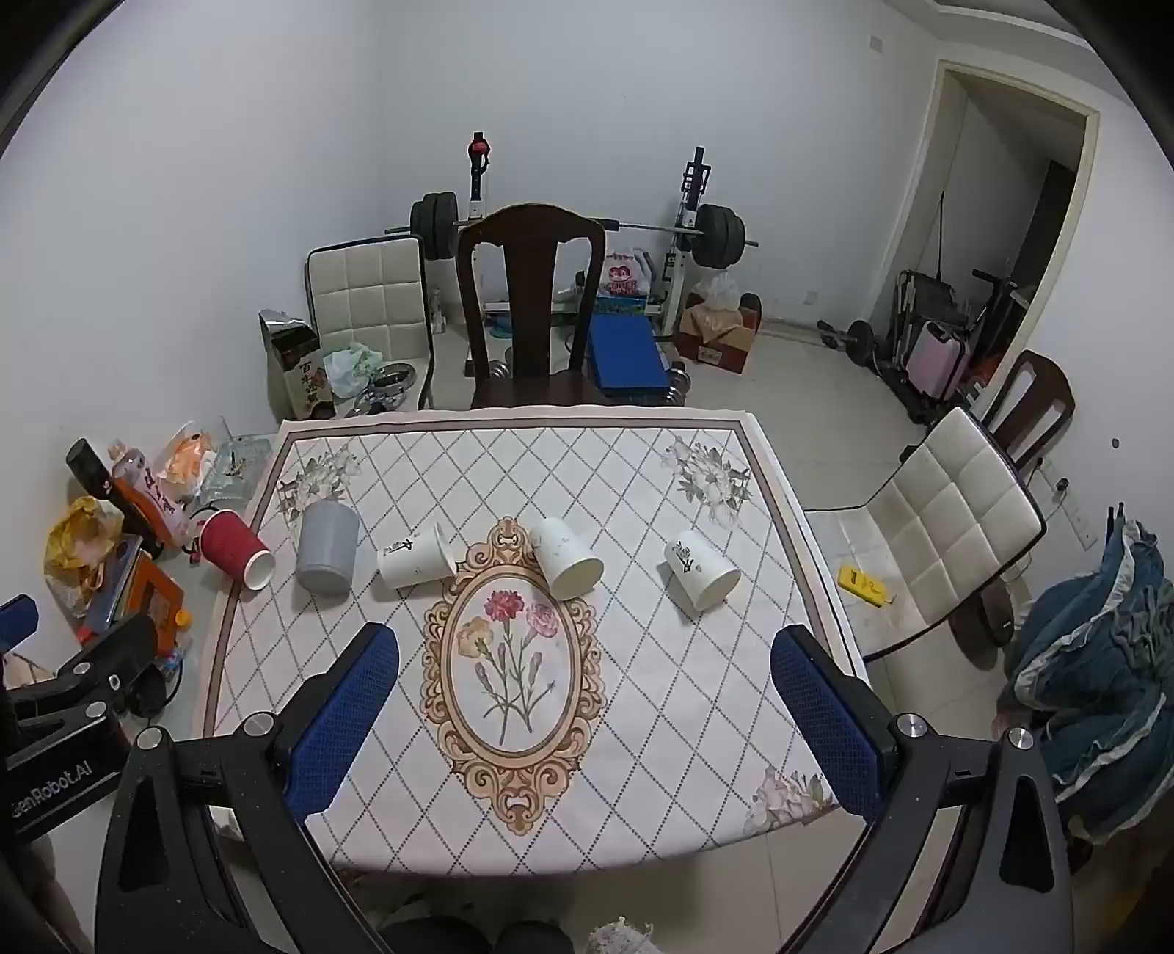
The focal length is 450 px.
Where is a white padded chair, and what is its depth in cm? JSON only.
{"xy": [947, 536], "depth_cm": 83.1}
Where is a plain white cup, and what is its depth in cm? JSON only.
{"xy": [566, 556], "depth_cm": 52.8}
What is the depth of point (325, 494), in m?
0.635
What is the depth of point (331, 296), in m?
1.191
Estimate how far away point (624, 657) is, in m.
0.520
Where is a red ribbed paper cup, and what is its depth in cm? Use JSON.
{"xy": [235, 552], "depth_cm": 48.1}
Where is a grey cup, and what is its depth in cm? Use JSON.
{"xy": [329, 545], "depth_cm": 50.0}
